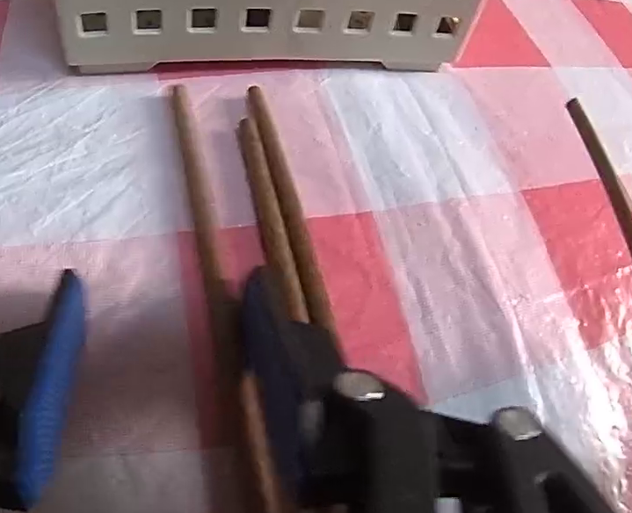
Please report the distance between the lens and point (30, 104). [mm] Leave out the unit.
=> 150
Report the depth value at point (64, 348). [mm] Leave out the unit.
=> 96
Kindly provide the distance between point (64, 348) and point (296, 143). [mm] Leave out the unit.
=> 96
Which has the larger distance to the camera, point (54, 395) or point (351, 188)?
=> point (351, 188)
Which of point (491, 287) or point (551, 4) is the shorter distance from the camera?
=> point (491, 287)
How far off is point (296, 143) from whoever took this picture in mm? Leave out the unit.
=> 165
